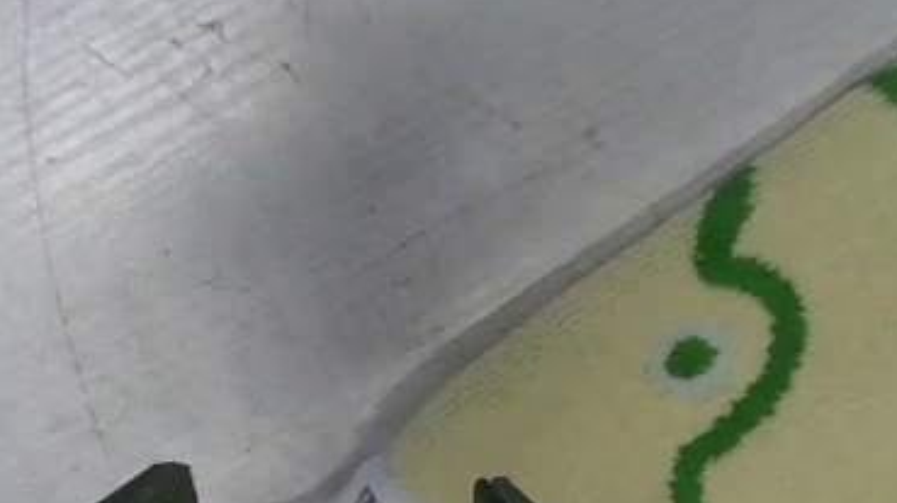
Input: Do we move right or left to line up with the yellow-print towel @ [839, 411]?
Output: Right
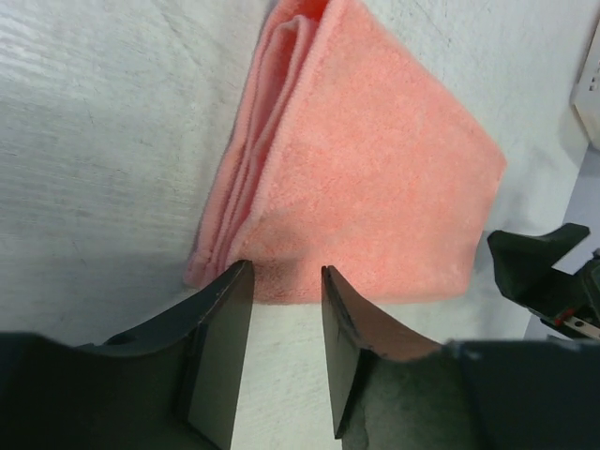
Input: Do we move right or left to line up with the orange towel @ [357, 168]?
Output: Right
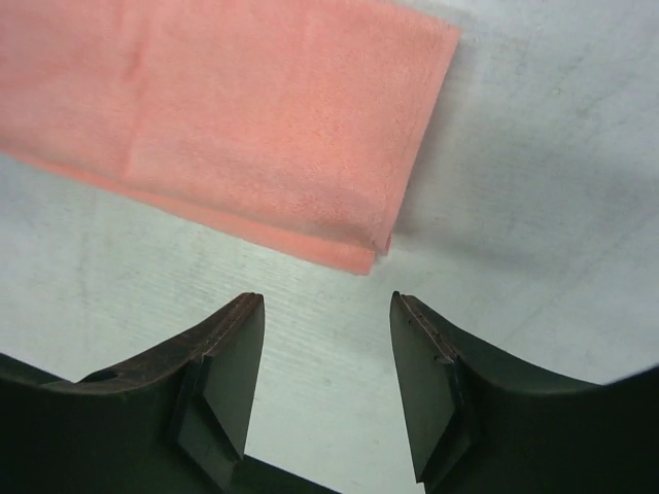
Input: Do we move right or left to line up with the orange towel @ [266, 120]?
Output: Left
